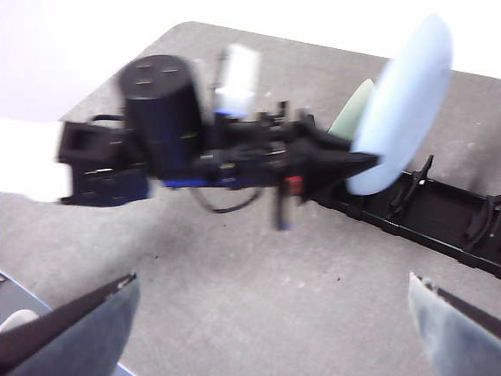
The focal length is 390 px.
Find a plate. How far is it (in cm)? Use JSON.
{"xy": [402, 109], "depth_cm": 36.8}
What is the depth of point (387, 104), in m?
0.366
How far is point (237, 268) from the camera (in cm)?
60.6
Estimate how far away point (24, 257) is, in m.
0.689
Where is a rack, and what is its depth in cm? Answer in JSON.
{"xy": [450, 219], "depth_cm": 59.3}
